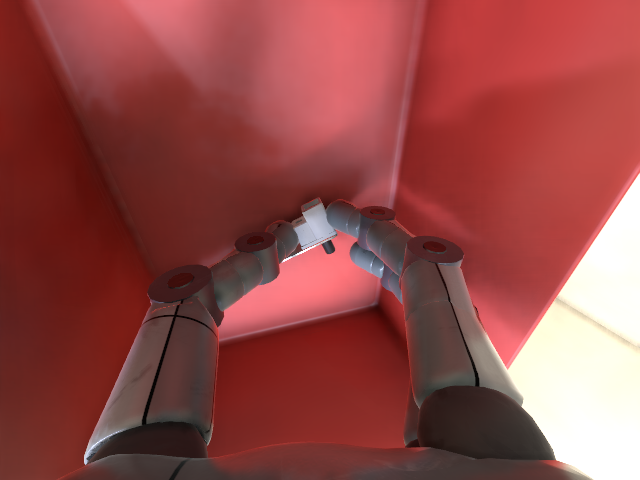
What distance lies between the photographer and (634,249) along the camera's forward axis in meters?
0.874

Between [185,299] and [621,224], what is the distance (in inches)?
55.69

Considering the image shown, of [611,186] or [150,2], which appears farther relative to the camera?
[150,2]

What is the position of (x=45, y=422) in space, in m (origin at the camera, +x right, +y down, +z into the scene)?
(-0.076, 0.051, 0.065)

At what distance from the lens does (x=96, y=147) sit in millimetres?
101

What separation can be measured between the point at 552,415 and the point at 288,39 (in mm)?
1632

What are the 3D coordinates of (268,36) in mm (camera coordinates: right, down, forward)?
(-22, -87, 100)

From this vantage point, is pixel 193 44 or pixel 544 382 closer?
pixel 193 44

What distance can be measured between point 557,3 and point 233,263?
0.423 ft

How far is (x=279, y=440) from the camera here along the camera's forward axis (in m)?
0.125

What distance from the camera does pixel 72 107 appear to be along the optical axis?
92mm

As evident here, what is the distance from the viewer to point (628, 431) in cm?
91.1

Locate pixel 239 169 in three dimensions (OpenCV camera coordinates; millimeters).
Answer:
(-42, -37, 122)

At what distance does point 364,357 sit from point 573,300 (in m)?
1.721

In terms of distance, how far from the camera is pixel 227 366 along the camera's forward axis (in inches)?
6.32

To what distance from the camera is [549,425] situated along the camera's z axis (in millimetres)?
1007

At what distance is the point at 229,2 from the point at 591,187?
13.9 centimetres

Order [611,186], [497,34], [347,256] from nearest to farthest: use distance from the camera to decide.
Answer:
[611,186] < [497,34] < [347,256]

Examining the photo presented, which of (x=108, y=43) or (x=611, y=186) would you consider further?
(x=108, y=43)

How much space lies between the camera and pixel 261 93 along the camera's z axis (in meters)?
0.109

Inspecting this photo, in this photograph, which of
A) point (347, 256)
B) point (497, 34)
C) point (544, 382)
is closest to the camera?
point (497, 34)

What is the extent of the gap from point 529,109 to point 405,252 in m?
0.061

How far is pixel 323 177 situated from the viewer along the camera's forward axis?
137 millimetres
